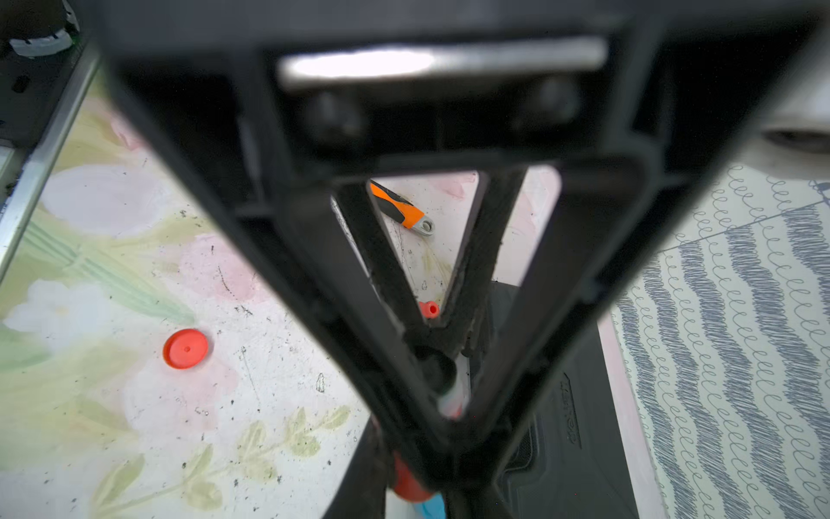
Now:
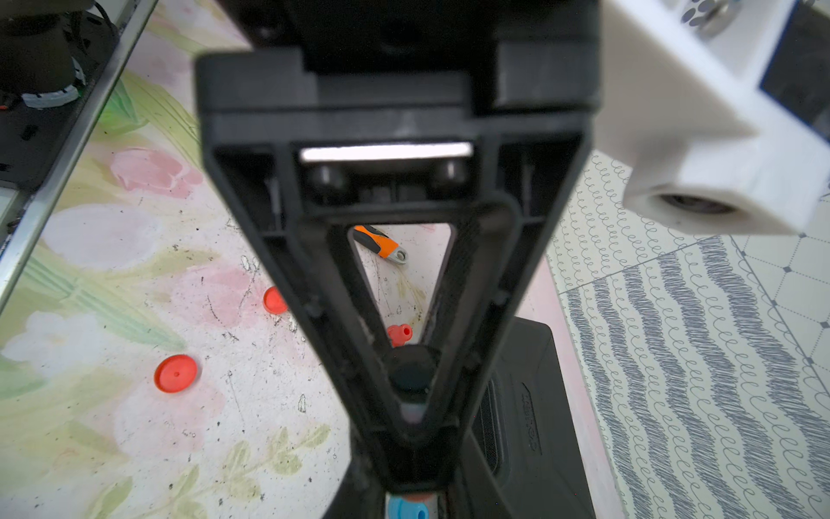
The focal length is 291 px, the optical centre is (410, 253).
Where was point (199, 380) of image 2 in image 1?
[211, 356]
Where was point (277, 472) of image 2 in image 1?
[294, 454]
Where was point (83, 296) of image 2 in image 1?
[87, 265]
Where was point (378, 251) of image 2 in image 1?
[401, 220]
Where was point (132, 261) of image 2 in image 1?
[137, 227]
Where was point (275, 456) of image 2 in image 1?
[292, 437]
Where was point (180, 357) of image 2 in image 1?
[190, 331]
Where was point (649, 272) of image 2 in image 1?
[713, 248]
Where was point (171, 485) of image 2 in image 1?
[185, 464]
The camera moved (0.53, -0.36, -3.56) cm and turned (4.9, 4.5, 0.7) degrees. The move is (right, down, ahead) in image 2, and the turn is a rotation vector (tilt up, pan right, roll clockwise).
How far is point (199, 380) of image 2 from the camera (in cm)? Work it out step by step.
Match in image 1: (211, 356)
Lens distortion: small
Without the rotation = (211, 356) rotated by (-4.9, -4.5, -0.7) degrees = (169, 395)
Shift in x = 169 - 199 = -30 px
Pixels from centre = 169 - 410 = -241 px
Depth = (focal length * move right - pixels from centre * move ahead) / shift = (291 * 0.53 - (-241) * (-3.56)) / (-30) = (154.23 - 857.96) / (-30) = -703.73 / (-30) = 23.5 cm
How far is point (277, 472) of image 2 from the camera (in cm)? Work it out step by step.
Match in image 1: (294, 454)
Lens distortion: small, but non-square pixels can throw off triangulation
Estimated depth: about 24.3 cm
